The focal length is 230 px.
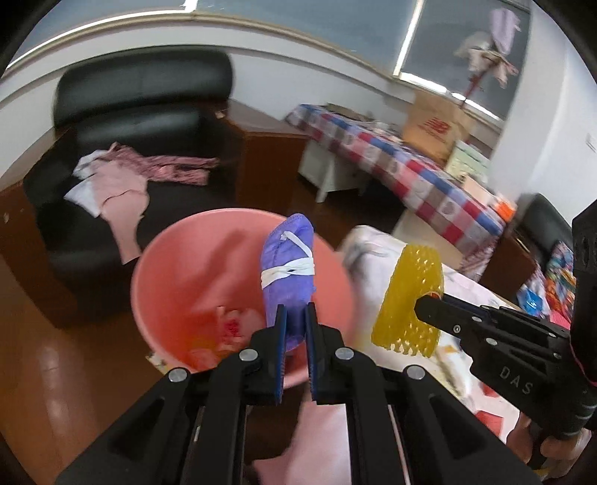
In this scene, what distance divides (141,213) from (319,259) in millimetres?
451

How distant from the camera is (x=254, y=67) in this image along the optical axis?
0.912m

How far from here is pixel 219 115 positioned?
0.583 m

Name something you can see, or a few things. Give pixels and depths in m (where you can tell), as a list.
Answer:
- bed (377, 243): 0.363 m
- pink bucket (157, 269): 0.219 m
- purple mask (287, 269): 0.147 m
- net (410, 299)

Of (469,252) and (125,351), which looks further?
(469,252)

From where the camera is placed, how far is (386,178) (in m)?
0.951

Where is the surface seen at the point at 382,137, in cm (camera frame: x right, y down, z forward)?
(44.2, -60.1, 101.7)

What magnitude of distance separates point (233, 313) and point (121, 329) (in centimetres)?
49.9

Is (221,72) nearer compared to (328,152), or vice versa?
(221,72)

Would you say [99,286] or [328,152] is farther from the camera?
[328,152]

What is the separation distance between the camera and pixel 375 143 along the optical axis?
0.938 metres

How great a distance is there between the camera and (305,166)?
4.686 ft

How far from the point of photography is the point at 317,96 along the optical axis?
49.41 inches

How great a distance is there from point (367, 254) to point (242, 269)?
0.193 metres

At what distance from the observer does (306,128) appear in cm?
125.0

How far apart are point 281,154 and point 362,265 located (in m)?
0.375

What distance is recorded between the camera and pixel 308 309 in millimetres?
120

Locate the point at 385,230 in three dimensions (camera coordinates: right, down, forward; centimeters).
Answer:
(56.5, -15.1, 138.9)
